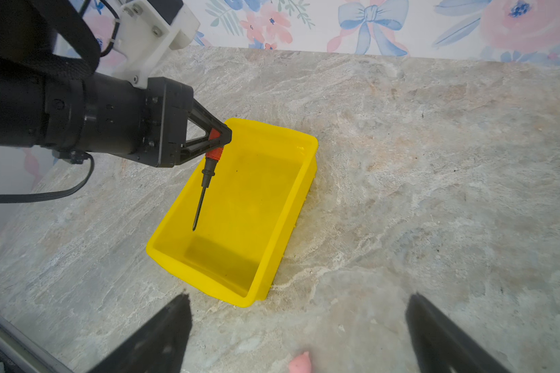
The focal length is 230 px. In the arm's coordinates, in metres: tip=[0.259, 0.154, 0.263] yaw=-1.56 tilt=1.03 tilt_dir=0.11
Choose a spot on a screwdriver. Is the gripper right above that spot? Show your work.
Screwdriver: at (213, 154)
Going straight down, the gripper lands at: (331, 319)
Offset right in the picture: about -0.116 m
Offset up in the picture: about 0.154 m
Picture right, in the arm's axes = (cos(yaw), sin(yaw)) = (cos(-1.56), sin(-1.56)) = (0.011, -1.000)
Picture up, in the arm's axes = (-sin(yaw), cos(yaw)) = (1.000, 0.011)
Move = offset right * picture right + offset up * picture up = -0.116 * (0.011, -1.000) + 0.154 * (1.000, 0.011) = (0.153, 0.118) m
Target = tip + move = (0.259, 0.154) + (0.153, 0.118) = (0.412, 0.272) m
Length of the move = sqrt(0.153^2 + 0.118^2) = 0.193 m
Lined up (within 0.02 m)? 0.193 >= 0.02, so no
